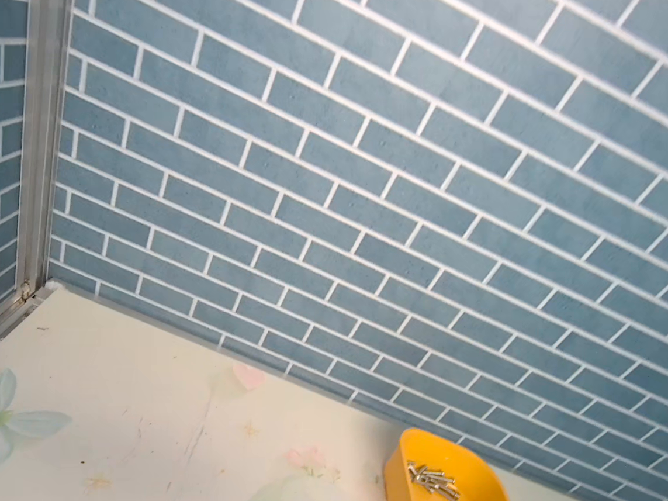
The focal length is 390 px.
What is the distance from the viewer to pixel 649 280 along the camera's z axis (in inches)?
23.79

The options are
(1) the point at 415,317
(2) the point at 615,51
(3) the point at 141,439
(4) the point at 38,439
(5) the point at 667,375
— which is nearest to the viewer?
(4) the point at 38,439

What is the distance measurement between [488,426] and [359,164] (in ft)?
1.618

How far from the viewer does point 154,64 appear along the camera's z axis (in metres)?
0.456

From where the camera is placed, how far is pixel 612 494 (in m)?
0.780

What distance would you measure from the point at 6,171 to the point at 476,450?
0.842 m

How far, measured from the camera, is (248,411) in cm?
52.1

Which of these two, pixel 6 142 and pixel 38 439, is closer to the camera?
pixel 38 439

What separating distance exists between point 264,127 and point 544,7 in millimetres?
307

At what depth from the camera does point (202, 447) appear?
441 millimetres

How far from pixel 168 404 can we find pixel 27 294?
0.278m

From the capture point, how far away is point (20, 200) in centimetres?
48.4

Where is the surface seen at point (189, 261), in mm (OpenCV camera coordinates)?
(-216, 16, 556)

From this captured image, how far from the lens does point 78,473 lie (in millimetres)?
346

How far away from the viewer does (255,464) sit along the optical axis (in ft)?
1.502

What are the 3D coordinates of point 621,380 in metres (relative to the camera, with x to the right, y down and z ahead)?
(0.441, 0.195, 0.677)

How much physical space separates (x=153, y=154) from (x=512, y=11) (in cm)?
42.7

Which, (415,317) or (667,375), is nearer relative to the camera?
(415,317)

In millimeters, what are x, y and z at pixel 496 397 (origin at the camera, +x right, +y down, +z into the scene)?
(263, 232, 685)

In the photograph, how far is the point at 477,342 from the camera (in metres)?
0.634

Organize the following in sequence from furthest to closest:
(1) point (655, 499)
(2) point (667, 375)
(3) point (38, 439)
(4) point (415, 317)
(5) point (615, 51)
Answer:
(1) point (655, 499)
(2) point (667, 375)
(4) point (415, 317)
(5) point (615, 51)
(3) point (38, 439)

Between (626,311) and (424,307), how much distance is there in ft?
0.915

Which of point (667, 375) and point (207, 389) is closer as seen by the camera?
point (207, 389)
